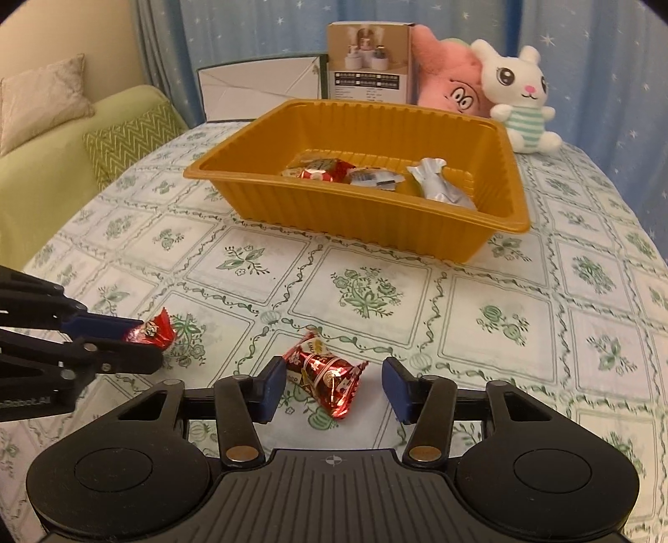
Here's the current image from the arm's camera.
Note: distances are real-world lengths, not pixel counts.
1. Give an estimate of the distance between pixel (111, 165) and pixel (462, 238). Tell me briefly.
roughly 122.4 centimetres
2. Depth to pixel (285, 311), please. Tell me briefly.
20.6 centimetres from the camera.
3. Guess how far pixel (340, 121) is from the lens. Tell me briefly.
34.2 centimetres, roughly.
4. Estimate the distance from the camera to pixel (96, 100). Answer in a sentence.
That's 92.5 centimetres.
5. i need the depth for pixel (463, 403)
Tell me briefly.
Looks like 8.2 centimetres.
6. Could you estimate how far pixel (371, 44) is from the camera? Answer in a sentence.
Its depth is about 37.1 centimetres.
